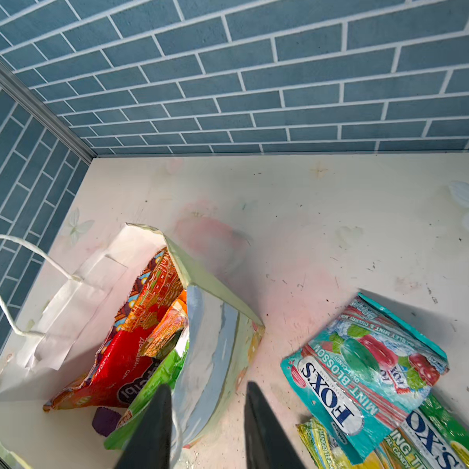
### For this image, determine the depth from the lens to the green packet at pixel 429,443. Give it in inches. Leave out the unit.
11.6

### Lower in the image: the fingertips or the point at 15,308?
the fingertips

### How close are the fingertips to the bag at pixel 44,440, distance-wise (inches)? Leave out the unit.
9.0

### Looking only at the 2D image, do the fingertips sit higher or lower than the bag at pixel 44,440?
higher

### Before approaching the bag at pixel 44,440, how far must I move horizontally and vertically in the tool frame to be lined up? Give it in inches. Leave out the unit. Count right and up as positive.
(-5.5, -6.5)

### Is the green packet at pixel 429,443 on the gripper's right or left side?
right

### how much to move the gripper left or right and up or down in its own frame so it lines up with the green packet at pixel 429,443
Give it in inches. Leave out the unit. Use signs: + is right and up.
(10.1, -9.1)

